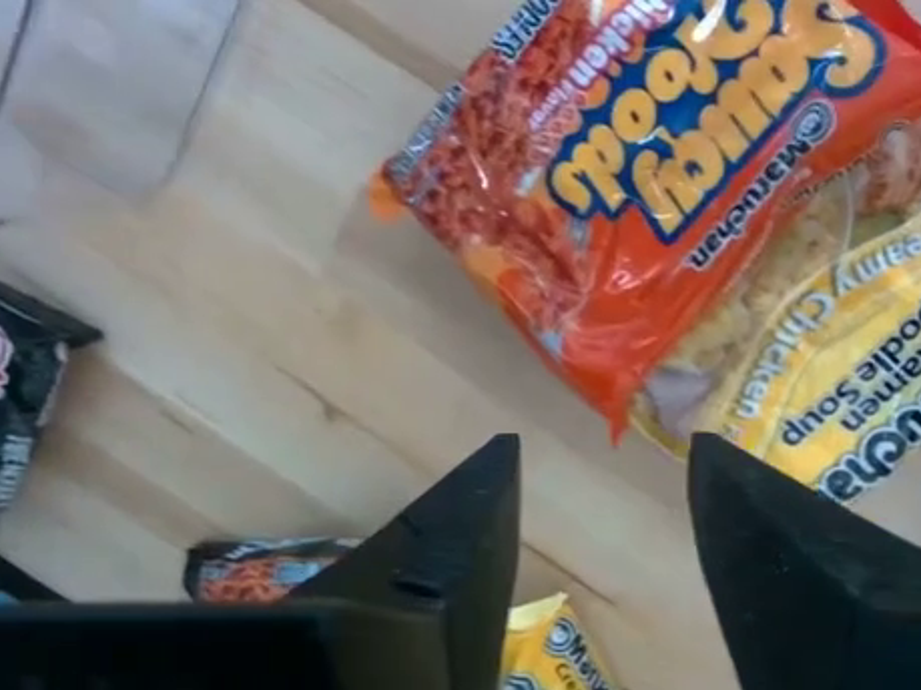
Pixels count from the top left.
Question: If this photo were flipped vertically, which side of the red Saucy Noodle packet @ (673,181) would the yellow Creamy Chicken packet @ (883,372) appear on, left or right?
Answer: right

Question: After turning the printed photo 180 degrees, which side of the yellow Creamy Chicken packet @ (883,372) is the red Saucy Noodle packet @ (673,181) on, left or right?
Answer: right

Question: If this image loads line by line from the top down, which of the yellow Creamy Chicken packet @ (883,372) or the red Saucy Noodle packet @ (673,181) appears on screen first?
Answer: the red Saucy Noodle packet

